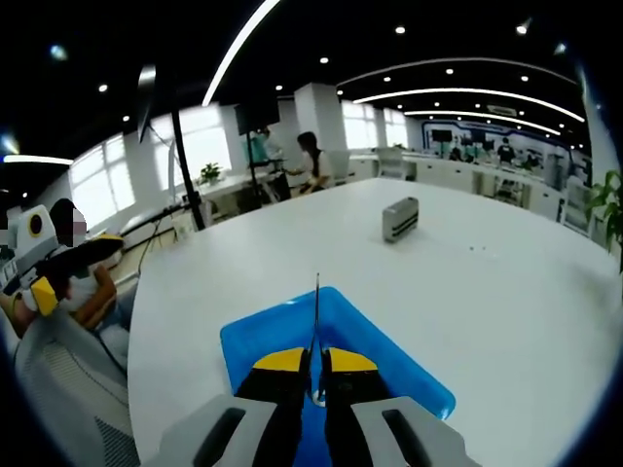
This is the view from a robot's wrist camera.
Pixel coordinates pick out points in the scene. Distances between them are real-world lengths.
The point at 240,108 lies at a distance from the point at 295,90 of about 10.2 feet.
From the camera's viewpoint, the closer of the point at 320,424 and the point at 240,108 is the point at 320,424.
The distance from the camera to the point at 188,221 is 1.8 feet.
